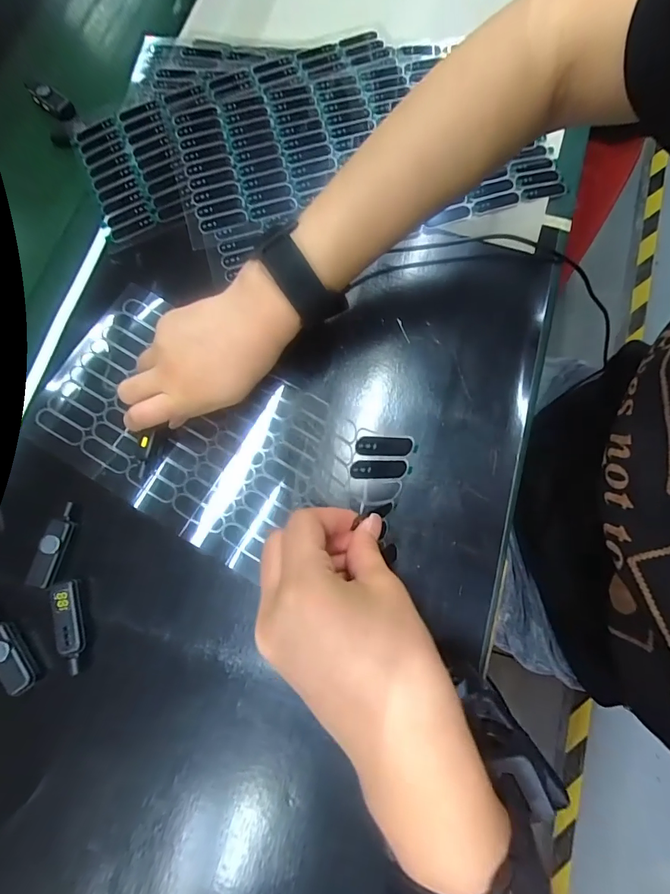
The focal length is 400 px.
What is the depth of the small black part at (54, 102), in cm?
37.4
